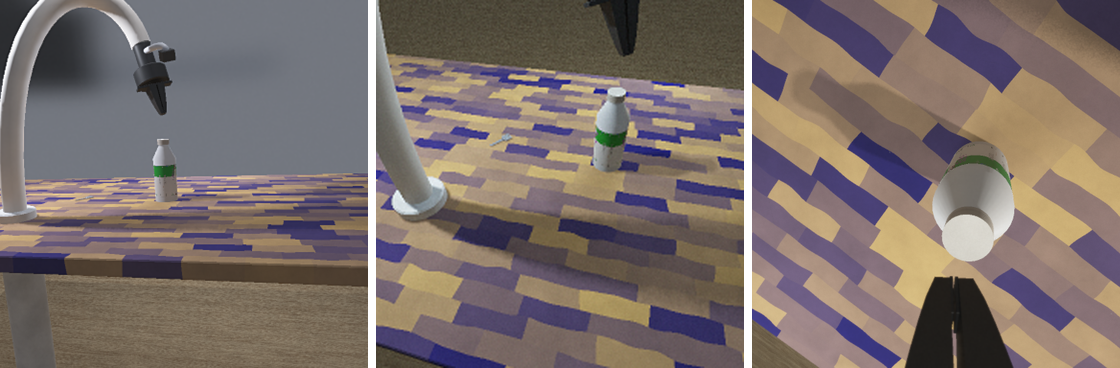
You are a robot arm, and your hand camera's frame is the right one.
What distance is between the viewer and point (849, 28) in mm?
322

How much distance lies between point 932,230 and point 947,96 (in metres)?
0.148

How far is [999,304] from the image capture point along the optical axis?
0.386 meters

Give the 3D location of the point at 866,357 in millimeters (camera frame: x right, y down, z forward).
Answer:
(-95, 236, 445)

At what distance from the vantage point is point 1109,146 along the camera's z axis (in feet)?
1.038

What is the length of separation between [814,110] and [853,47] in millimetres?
79

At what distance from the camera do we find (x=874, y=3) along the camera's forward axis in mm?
311

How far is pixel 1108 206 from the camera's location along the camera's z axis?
33.3 cm

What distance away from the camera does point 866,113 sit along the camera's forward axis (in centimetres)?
34.4

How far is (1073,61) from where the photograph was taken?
300mm

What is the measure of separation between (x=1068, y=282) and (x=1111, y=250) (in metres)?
0.056

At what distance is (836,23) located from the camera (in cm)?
32.2

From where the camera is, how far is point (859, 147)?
0.357m

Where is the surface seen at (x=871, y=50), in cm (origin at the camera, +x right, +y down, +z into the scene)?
(-6.4, -13.2, 32.5)

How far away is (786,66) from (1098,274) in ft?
1.300

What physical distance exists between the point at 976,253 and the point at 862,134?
209mm

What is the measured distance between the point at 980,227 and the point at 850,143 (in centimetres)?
21.6

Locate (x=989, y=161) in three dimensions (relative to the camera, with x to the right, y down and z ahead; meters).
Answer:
(0.042, -0.018, 0.260)
